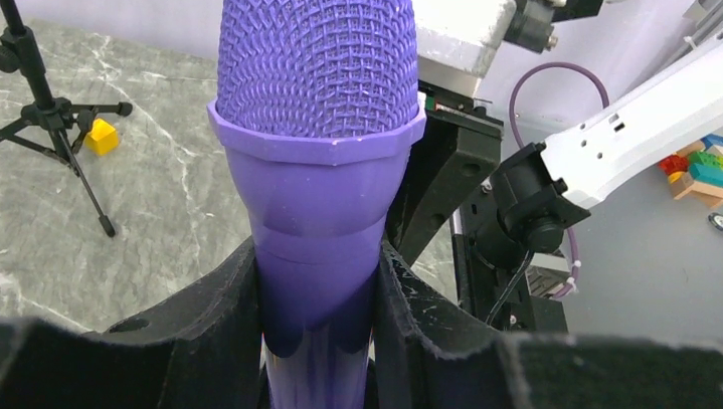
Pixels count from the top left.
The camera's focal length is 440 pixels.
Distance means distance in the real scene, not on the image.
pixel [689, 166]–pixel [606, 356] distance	82 cm.
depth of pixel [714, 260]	63 cm.
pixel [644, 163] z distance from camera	37 cm.
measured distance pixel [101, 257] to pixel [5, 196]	12 cm.
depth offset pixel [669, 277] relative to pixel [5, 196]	18 cm.
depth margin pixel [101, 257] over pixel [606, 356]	37 cm.
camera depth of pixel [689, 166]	69 cm.
